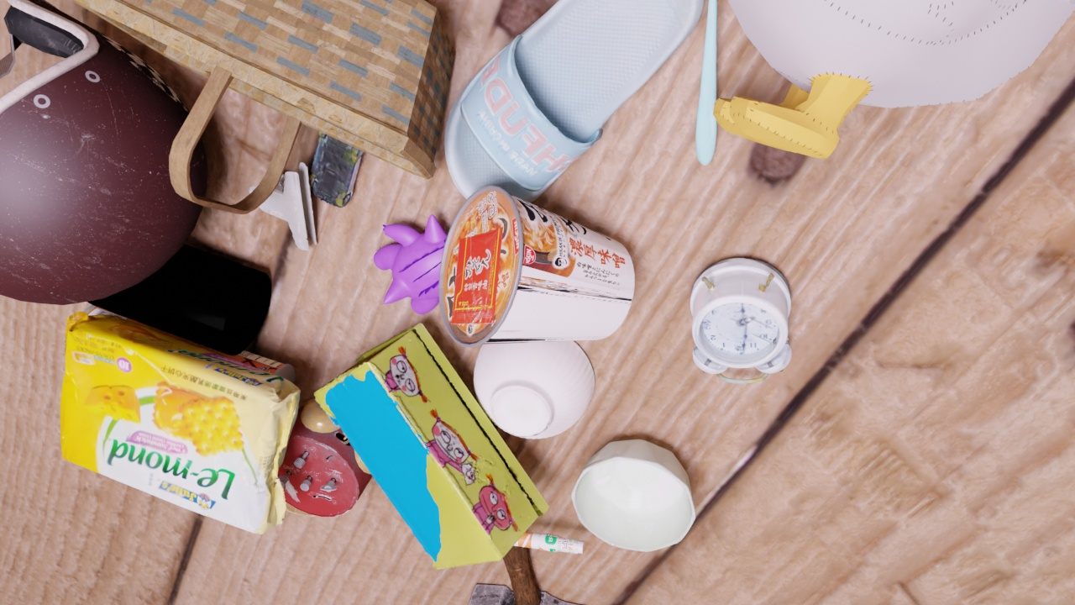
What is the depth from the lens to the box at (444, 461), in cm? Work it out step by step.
Opposite edges: (361, 355), (503, 557)
Actual span across the line of sight ≈ 23.7 cm
Span in pixels = √((503 − 361)² + (557 − 355)²) = 247 px
Focal length ≈ 770 px
Distance from the camera = focal length × actual span ÷ span in pixels = 770 × 23.7 ÷ 247 = 73.9 cm
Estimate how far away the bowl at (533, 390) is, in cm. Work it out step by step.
Opposite edges: (473, 385), (595, 385)
Actual span across the line of sight ≈ 11.5 cm
Span in pixels = 595 − 473 = 122 px
Distance from the camera = focal length × actual span ÷ span in pixels = 770 × 11.5 ÷ 122 = 72.6 cm
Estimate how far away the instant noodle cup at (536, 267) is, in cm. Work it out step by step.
Opposite edges: (440, 265), (633, 265)
Actual span across the line of sight ≈ 15.4 cm
Span in pixels = 633 − 440 = 193 px
Distance from the camera = focal length × actual span ÷ span in pixels = 770 × 15.4 ÷ 193 = 61.4 cm
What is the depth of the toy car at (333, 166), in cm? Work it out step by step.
Opposite edges: (342, 142), (325, 202)
Actual span across the line of sight ≈ 5.4 cm
Span in pixels = √((342 − 325)² + (202 − 142)²) = 62 px
Distance from the camera = focal length × actual span ÷ span in pixels = 770 × 5.4 ÷ 62 = 67.1 cm
